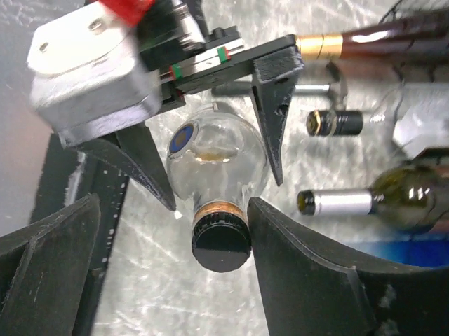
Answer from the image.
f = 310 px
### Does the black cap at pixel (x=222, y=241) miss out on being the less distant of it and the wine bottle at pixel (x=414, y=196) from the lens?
no

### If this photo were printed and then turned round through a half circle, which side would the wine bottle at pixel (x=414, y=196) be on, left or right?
left

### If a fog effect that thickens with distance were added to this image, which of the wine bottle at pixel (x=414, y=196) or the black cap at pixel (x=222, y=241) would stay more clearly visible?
the black cap

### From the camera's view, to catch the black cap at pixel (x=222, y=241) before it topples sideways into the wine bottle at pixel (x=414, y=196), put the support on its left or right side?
right

